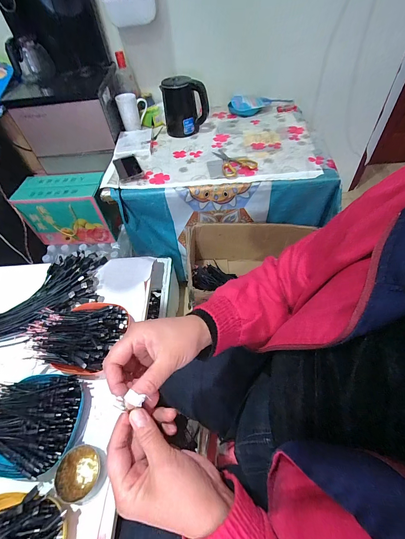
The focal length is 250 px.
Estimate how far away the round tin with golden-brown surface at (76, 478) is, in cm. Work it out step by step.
Edge pixels: (80, 444), (80, 504)
True span across the view: about 8.6 cm
Apparent span = 504 - 444 = 60 px
Distance = focal length * true span / apparent span = 250 * 8.6 / 60 = 35.8 cm
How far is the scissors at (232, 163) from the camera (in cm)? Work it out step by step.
Edge pixels: (212, 153), (257, 166)
True span across the view: about 15.4 cm
Apparent span = sqrt((257 - 212)^2 + (166 - 153)^2) = 47 px
Distance = focal length * true span / apparent span = 250 * 15.4 / 47 = 81.9 cm
